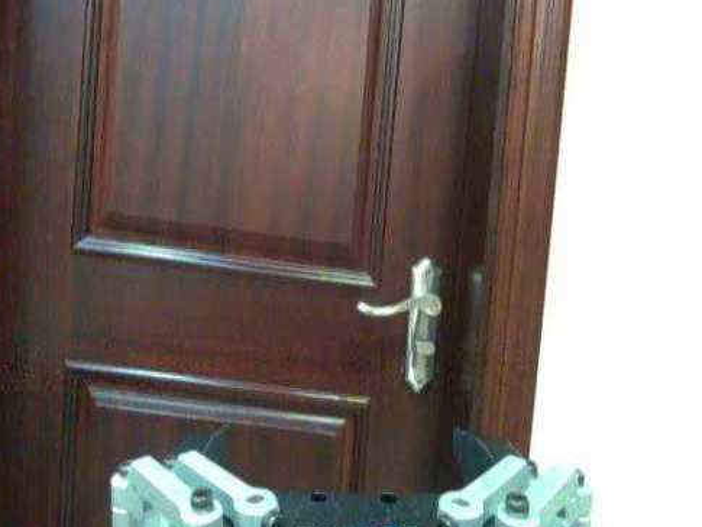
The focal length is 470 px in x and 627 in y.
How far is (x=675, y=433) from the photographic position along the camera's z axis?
64.9cm

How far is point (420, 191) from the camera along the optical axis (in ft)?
2.305

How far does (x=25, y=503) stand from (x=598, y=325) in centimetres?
82.1

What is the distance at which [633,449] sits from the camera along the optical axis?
0.643 meters

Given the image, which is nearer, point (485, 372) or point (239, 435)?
point (485, 372)

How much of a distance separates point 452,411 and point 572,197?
0.873ft

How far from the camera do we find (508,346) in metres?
0.597

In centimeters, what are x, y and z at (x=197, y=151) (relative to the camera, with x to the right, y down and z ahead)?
(-22.1, -12.1, 66.8)

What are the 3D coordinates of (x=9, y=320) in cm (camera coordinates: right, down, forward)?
(-48.6, 6.1, 63.7)

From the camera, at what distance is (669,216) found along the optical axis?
646 millimetres

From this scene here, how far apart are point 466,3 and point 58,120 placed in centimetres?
59.8

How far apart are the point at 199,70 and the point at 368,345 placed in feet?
1.262

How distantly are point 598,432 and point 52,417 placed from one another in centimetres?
75.5

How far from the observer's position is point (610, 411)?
2.096 ft

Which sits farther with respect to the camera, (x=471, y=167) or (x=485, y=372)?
(x=471, y=167)

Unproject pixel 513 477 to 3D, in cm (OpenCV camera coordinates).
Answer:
(5.1, 5.0, 15.0)

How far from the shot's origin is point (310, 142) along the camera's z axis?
686 millimetres

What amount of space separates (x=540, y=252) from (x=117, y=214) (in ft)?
1.871

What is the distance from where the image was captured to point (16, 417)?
2.103 feet

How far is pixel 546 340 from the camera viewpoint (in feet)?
2.064
